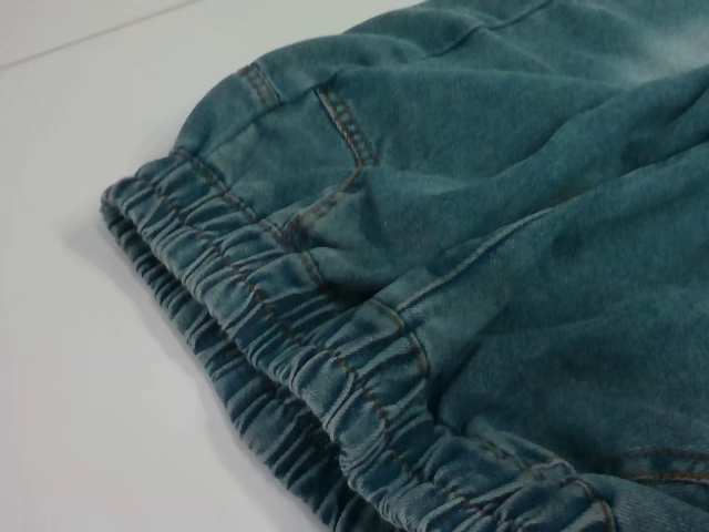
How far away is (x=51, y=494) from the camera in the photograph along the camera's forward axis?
0.722 ft

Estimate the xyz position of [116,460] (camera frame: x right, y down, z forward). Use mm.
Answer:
(-77, 64, 228)

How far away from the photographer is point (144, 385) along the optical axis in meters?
0.245

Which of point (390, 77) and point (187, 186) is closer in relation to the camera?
point (187, 186)

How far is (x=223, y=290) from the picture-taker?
24.9 centimetres

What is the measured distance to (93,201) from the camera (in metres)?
0.299

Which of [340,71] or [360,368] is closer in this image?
[360,368]

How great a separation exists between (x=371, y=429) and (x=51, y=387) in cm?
11.9

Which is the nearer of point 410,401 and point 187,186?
point 410,401

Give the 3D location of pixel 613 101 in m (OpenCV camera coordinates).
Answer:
(0.119, -0.075, 0.304)

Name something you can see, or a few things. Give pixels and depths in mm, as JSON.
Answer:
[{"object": "gathered waistband", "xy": [300, 366], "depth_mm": 221}]

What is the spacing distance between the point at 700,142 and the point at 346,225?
163 millimetres

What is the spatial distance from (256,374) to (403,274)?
0.065 meters

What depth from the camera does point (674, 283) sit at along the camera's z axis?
253mm

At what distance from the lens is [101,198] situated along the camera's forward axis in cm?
27.8

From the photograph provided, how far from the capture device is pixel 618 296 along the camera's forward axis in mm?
249

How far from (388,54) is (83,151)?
6.24 inches

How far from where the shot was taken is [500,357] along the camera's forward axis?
0.771 ft
